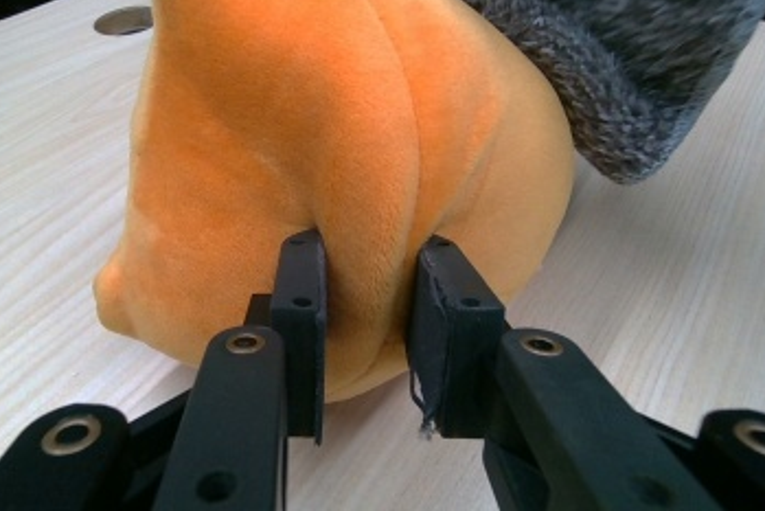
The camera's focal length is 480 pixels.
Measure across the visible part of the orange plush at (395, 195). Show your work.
Actual span ≈ 10.5 cm
Edges: (132, 143), (556, 227)
Apparent span = sqrt((556 - 132)^2 + (227 - 143)^2) = 432 px
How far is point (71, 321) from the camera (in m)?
0.178
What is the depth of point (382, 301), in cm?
9.3
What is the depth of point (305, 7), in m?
0.082
